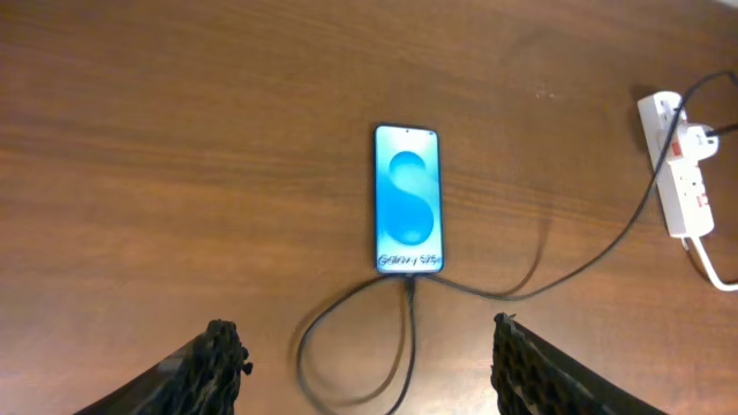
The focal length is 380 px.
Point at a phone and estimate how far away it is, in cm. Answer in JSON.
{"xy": [406, 144], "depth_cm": 40.9}
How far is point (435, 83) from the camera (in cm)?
44.4
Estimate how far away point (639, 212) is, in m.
0.51
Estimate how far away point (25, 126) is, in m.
0.31
